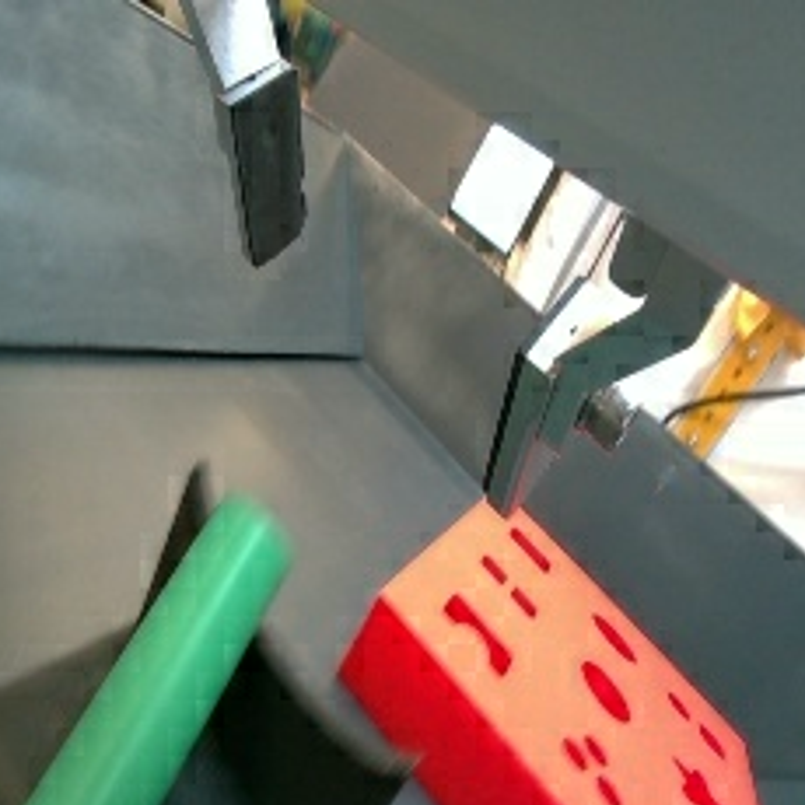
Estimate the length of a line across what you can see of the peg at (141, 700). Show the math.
True size ≈ 3.2 cm
Edge pixels: (105, 680), (199, 733)
Size in the image = √((199 - 105)² + (733 - 680)²) = 108 px
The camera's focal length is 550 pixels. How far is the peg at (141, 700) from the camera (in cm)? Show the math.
Depth = focal length × true size / size in the image = 550 × 3.2 / 108 = 16.3 cm
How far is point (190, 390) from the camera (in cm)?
40.6
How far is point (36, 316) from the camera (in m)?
0.333
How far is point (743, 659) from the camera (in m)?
0.480
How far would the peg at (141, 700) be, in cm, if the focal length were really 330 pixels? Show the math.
Depth = focal length × true size / size in the image = 330 × 3.2 / 108 = 9.8 cm
